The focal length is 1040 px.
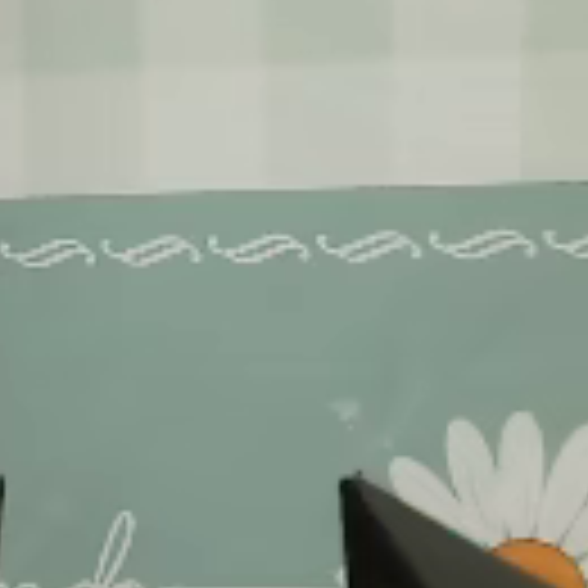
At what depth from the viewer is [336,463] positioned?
349mm

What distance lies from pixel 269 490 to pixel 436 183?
0.12 meters

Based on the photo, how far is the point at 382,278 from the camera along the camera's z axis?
1.127ft

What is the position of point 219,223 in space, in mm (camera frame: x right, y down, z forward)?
(-25, -23, 342)

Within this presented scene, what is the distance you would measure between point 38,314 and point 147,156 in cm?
6.5

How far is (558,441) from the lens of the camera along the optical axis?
34.8 cm

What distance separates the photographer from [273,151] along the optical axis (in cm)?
34.0

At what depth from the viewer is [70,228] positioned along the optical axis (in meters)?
0.34

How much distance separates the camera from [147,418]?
1.143ft

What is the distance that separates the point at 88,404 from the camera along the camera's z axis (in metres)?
0.35

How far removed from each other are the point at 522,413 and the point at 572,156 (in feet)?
0.27

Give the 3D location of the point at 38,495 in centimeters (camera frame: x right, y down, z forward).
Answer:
(-8.8, 7.0, 35.1)

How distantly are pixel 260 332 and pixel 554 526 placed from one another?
11.4 centimetres

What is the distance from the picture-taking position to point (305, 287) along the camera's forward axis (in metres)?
0.34

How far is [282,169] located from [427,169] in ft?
0.15

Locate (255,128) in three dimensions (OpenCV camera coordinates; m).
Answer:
(-0.013, -0.054, 0.339)

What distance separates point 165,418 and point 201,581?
5.8 centimetres

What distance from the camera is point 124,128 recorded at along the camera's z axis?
33.9cm
